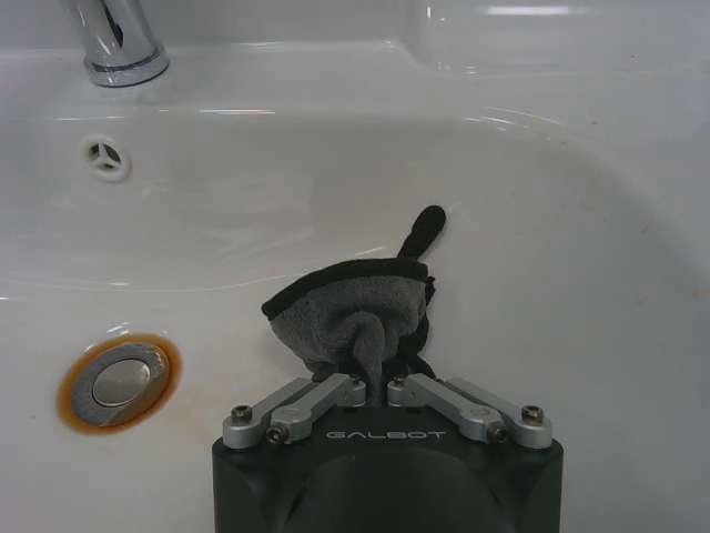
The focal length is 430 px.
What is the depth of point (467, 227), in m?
0.227
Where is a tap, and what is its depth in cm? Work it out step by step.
Position in the image: (124, 52)
Opposite edges: (84, 47), (148, 25)
Size in the image = √((148 - 84)² + (47 - 25)²) = 68 px
Physical size ≈ 4.0 cm
Depth = focal length · physical size / size in the image = 430 · 4.0 / 68 = 25.3 cm
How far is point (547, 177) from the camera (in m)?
0.202
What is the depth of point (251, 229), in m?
0.277
